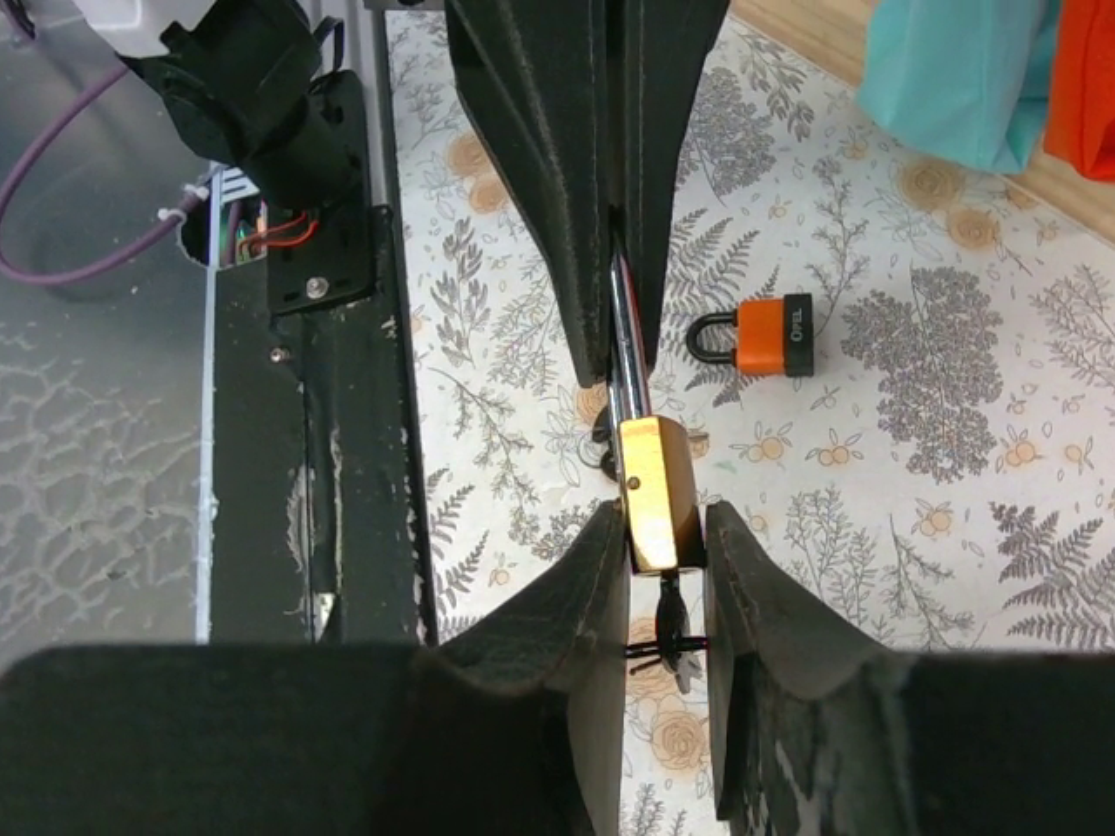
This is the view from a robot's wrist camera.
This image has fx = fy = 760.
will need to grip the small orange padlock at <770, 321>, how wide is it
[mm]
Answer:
Maybe 43 mm.
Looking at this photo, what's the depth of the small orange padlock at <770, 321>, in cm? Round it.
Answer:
I'd say 42 cm.
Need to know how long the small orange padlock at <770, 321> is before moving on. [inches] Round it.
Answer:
My estimate is 3 in.
